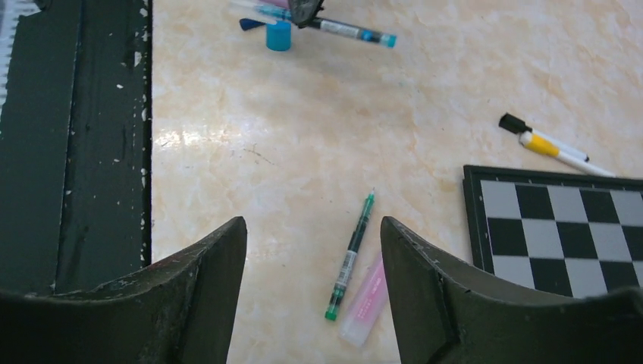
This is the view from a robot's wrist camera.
[INFO] jaw tips to the blue cap located at (x=277, y=30) forward along the approach axis: 25.4 cm
[INFO] side offset from the fingertips to the green pen: 3.6 cm right
[INFO] the blue cap located at (x=277, y=30) left/right of gripper: left
[INFO] gripper approach offset of the green pen: 7.3 cm
